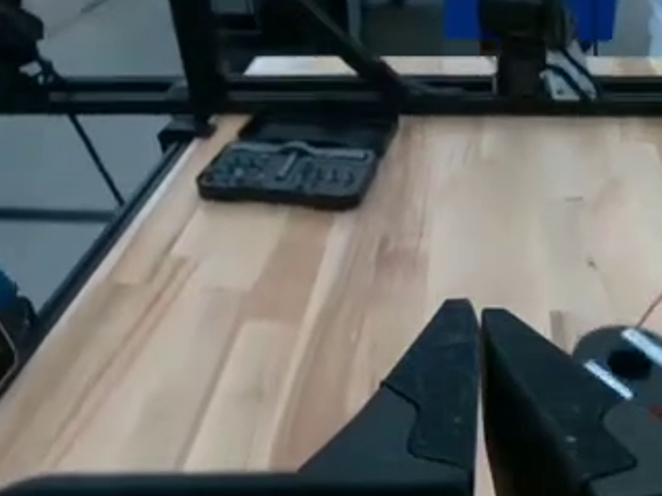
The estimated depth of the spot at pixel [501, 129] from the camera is 70.7 centimetres.
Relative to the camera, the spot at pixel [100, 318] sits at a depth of 52.5 centimetres.
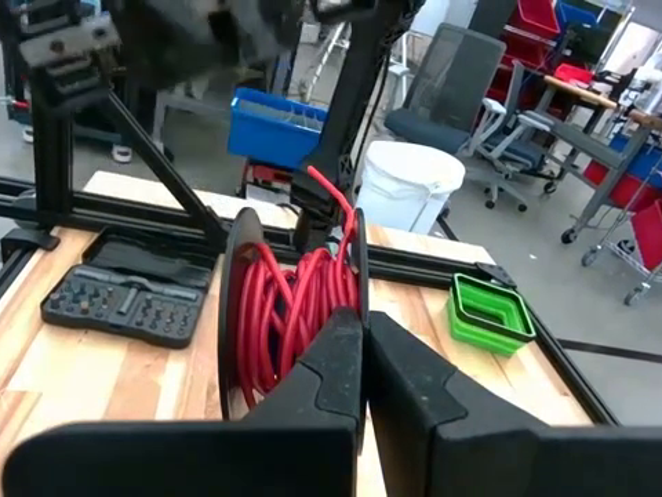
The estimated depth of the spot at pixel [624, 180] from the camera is 310.7 centimetres.
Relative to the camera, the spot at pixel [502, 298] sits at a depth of 71.0 centimetres.
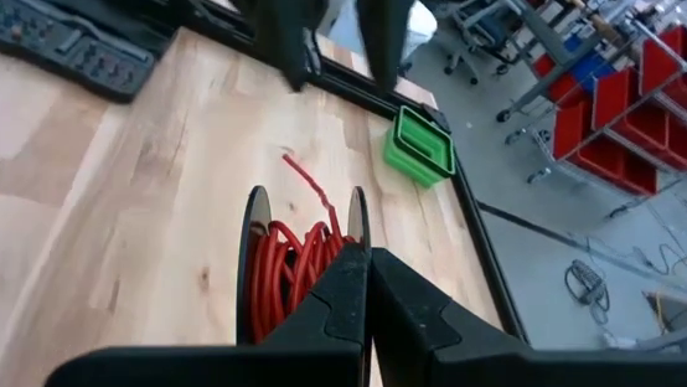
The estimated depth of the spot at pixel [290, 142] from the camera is 54.2 centimetres.
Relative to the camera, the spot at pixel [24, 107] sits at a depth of 35.9 centimetres.
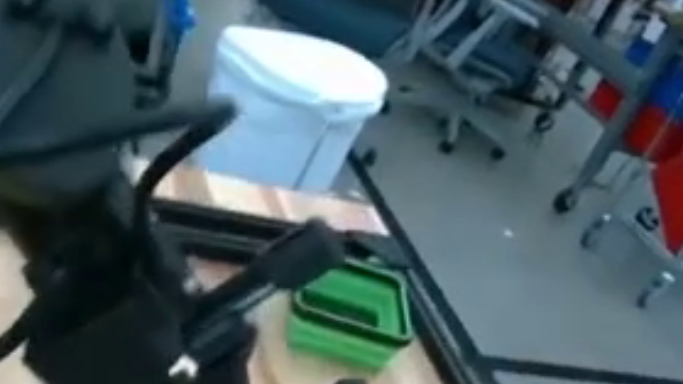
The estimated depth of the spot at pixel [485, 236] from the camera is 307.8 centimetres.
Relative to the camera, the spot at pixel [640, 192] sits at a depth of 354.6 centimetres.
